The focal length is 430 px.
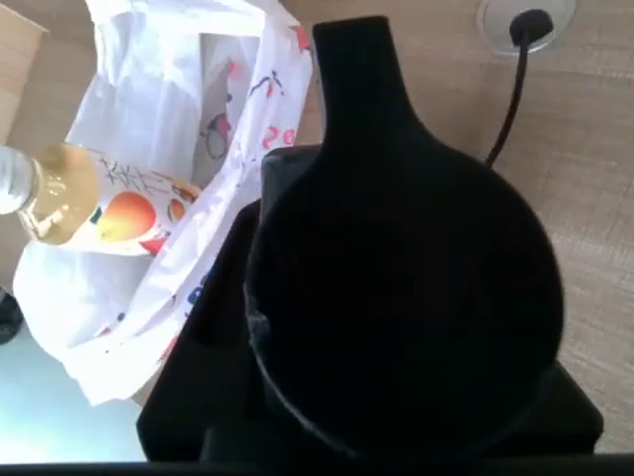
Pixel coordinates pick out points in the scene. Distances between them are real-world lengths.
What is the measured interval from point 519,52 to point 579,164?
0.265 ft

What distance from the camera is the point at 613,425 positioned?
222mm

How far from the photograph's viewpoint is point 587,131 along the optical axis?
0.828ft

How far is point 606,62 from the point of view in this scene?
254 mm

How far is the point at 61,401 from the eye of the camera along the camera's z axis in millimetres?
1419

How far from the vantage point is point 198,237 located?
291 millimetres

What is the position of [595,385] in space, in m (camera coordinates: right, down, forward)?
(0.143, 0.076, 0.228)

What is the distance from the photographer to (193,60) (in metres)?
0.345

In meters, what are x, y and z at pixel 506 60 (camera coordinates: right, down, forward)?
(0.120, -0.113, 0.278)

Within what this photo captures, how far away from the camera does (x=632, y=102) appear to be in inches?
9.66

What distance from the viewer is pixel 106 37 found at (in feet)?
1.127

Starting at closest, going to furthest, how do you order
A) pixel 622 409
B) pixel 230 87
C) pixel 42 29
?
pixel 622 409 < pixel 230 87 < pixel 42 29

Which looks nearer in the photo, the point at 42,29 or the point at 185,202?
the point at 185,202

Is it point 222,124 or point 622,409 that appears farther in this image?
point 222,124

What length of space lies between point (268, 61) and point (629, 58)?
0.685 feet

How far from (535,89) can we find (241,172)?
0.191 meters

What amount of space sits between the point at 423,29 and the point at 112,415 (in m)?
1.419

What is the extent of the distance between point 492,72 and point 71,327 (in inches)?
14.16

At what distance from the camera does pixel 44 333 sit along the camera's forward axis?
0.326 m

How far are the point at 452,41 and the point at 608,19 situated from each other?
0.087 m

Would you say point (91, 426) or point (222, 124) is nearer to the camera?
point (222, 124)

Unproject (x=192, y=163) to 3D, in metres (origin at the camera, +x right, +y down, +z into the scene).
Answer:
(-0.110, -0.065, 0.374)

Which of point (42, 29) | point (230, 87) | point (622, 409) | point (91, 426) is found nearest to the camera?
point (622, 409)
